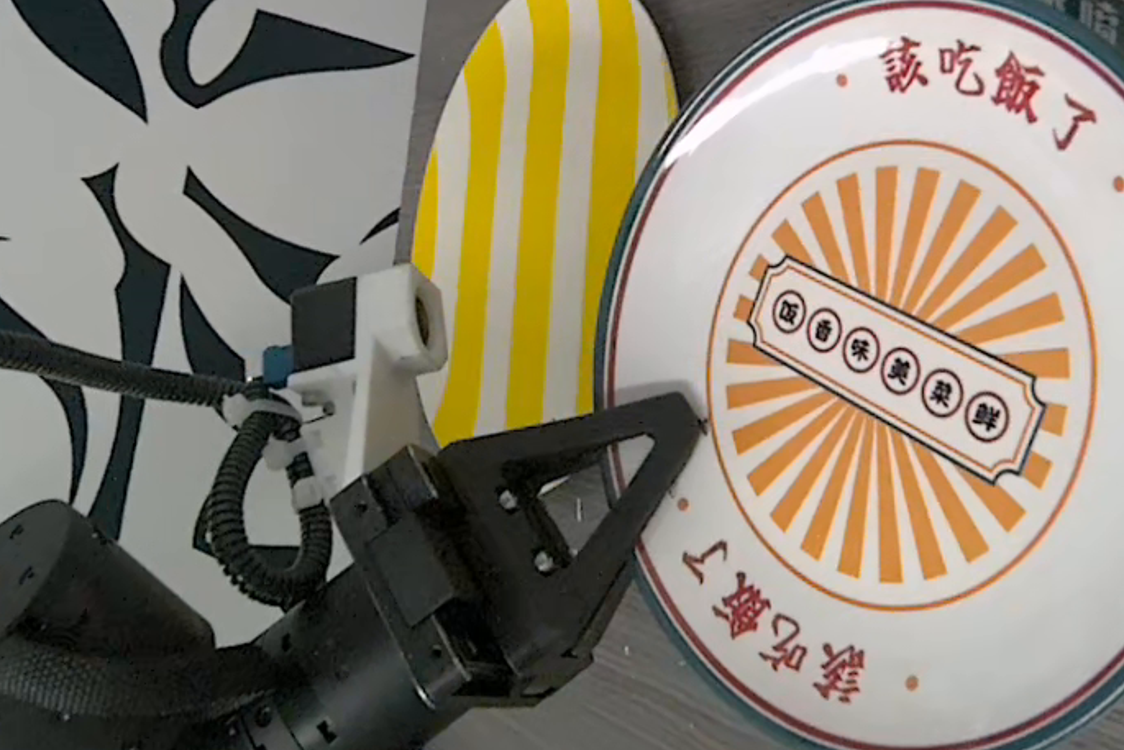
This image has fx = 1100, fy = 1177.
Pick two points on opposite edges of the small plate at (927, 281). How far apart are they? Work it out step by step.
Actual size: about 19.2 cm
Edge pixels: (800, 18), (1053, 736)
Size in the image = sqrt((1053 - 800)^2 + (736 - 18)^2) = 761 px
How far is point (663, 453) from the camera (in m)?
0.348
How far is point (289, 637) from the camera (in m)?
0.331
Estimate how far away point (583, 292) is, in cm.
53.0
